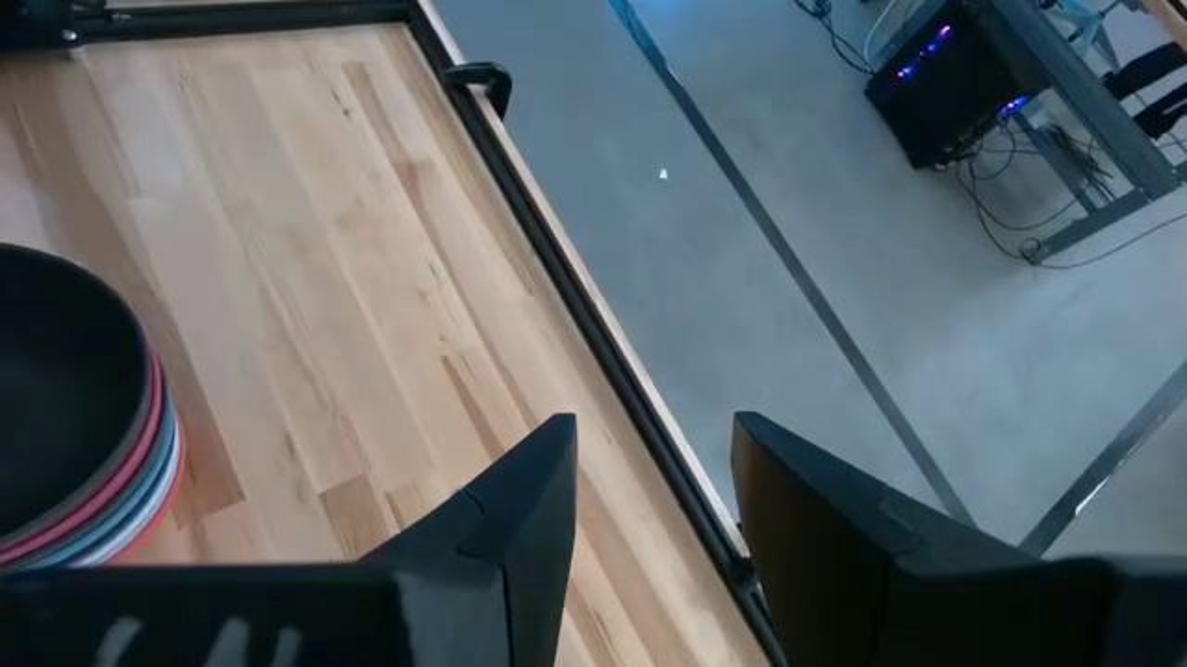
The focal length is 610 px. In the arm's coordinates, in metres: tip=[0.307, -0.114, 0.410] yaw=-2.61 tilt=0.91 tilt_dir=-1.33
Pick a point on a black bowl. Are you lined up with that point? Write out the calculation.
Black bowl: pixel (76, 371)
Where the gripper would land if lowered vertically: (430, 606)
Offset right in the picture ~ -0.223 m
Offset up in the picture ~ 0.107 m
Picture right, in the arm's axes = (cos(yaw), sin(yaw)) = (cos(-2.61), sin(-2.61)) = (-0.862, -0.507)
Picture up, in the arm's axes = (-sin(yaw), cos(yaw)) = (0.507, -0.862)
Move = offset right * picture right + offset up * picture up = -0.223 * (-0.862, -0.507) + 0.107 * (0.507, -0.862) = (0.246, 0.021) m
Target = tip + move = (0.307, -0.114) + (0.246, 0.021) = (0.553, -0.093) m
Distance to move = sqrt(0.246**2 + 0.021**2) = 0.247 m
Lined up (within 0.02 m)? 0.247 >= 0.02, so no
